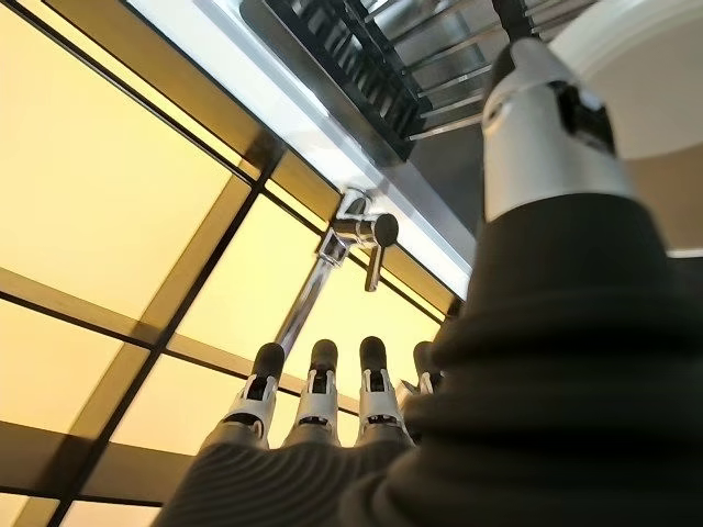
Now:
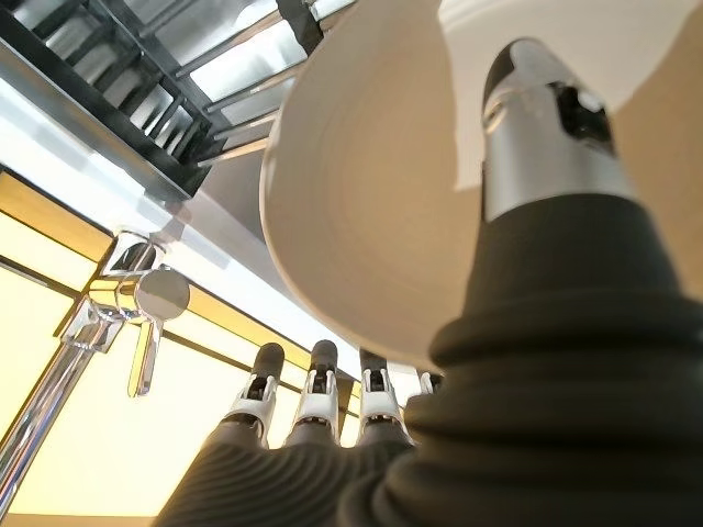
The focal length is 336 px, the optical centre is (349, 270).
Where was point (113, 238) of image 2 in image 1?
[340, 194]
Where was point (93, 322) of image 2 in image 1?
[335, 247]
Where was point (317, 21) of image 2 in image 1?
[523, 22]
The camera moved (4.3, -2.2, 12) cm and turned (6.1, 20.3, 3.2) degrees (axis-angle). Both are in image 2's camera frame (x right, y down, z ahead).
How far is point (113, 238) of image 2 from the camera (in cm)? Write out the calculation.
Same point in image 1: (340, 194)
Lens distortion: small
Corrected for the turn = (340, 194) rotated by (-6.1, -20.3, -3.2) degrees = (212, 231)
Disparity in x = 212 - 113 = 99 px
Pixels from centre = 212 - 349 = -137 px
Depth = (focal length * move right - pixels from centre * move ahead) / disparity = (336 * 4.3 - (-137) * 12) / 99 = (1444.8 - (-1644)) / 99 = 3088.8 / 99 = 31.2 cm
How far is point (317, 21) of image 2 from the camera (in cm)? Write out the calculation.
Same point in image 1: (523, 22)
Lens distortion: small
Corrected for the turn = (523, 22) rotated by (-6.1, -20.3, -3.2) degrees = (374, 89)
Disparity in y = 89 - 21 = 68 px
Pixels from centre = 89 - 270 = -181 px
Depth = (focal length * move down - pixels from centre * move ahead) / disparity = (336 * (-2.2) - (-181) * 12) / 68 = (-739.2 - (-2172)) / 68 = 1432.8 / 68 = 21.1 cm
